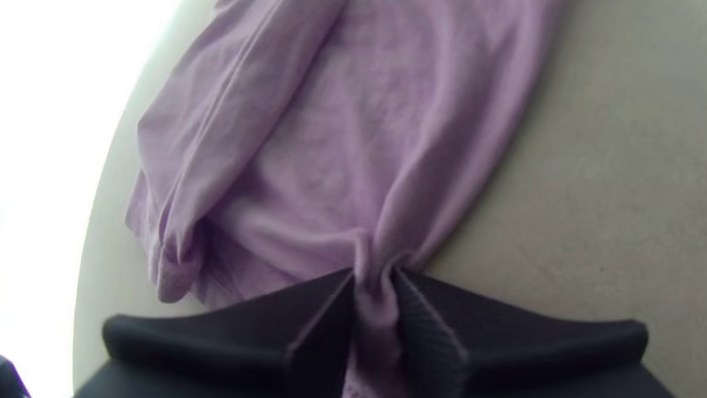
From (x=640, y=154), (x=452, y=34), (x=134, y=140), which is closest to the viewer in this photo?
(x=640, y=154)

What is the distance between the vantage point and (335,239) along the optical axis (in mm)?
125

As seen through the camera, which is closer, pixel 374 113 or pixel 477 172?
pixel 477 172

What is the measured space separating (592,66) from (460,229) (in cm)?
7.8

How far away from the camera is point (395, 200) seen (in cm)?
11.5

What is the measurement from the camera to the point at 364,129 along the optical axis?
136 mm

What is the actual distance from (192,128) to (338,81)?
0.292ft

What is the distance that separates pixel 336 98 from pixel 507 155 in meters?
0.077

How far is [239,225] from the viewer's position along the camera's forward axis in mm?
149

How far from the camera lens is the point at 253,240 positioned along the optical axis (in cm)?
14.5

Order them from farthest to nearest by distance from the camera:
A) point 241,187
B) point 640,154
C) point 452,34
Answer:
point 241,187
point 452,34
point 640,154

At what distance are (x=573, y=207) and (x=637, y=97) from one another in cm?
4.8

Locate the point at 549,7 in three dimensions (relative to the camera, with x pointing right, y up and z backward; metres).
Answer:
(0.076, 0.075, -0.105)

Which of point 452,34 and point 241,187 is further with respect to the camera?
point 241,187

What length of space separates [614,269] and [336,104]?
0.410 feet

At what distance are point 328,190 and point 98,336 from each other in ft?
0.946

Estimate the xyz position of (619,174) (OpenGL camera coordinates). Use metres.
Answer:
(0.084, 0.007, -0.086)

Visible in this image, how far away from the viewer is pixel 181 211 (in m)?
0.148

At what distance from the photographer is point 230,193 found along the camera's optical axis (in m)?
0.157

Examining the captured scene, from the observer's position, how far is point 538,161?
0.102m

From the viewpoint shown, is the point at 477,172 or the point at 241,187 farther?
the point at 241,187

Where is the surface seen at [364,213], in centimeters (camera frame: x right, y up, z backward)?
(0.4, -0.5, -12.6)

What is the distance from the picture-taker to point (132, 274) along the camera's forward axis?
0.723 ft
